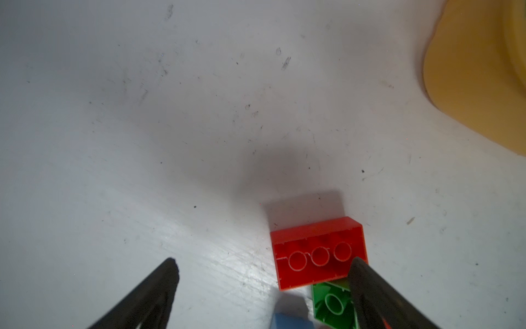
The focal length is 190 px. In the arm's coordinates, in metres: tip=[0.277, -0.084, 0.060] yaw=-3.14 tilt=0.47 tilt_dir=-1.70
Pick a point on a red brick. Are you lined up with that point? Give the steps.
Red brick: pixel (316, 254)
Where the gripper would land: (255, 228)
Offset right in the picture ≈ 0.041 m
Offset up in the picture ≈ -0.009 m
Picture right, in the arm's axes = (cos(yaw), sin(yaw)) = (cos(-3.14), sin(-3.14)) = (-1.000, -0.002)
Picture up, in the arm's axes = (-sin(yaw), cos(yaw)) = (0.002, -1.000)
Move = offset right × picture right + offset up × picture up = 0.041 × (-1.000, -0.002) + (-0.009) × (0.002, -1.000) = (-0.041, 0.009) m
Target = tip + move = (0.277, -0.084) + (-0.041, 0.009) = (0.236, -0.075) m
Distance to move = √((-0.041)² + 0.009²) = 0.042 m
Lined up (within 0.02 m)? 0.042 ≥ 0.02, so no
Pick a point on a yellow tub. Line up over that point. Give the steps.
Yellow tub: pixel (478, 85)
Where the gripper would land: (255, 228)
Offset right in the picture ≈ 0.133 m
Offset up in the picture ≈ 0.093 m
Picture right, in the arm's axes = (cos(yaw), sin(yaw)) = (cos(-3.14), sin(-3.14)) = (-1.000, -0.002)
Picture up, in the arm's axes = (-sin(yaw), cos(yaw)) = (0.002, -1.000)
Move = offset right × picture right + offset up × picture up = 0.133 × (-1.000, -0.002) + 0.093 × (0.002, -1.000) = (-0.133, -0.093) m
Target = tip + move = (0.277, -0.084) + (-0.133, -0.093) = (0.144, -0.177) m
Distance to move = √((-0.133)² + (-0.093)²) = 0.162 m
Lined up before the move (within 0.02 m)? 0.162 ≥ 0.02, so no
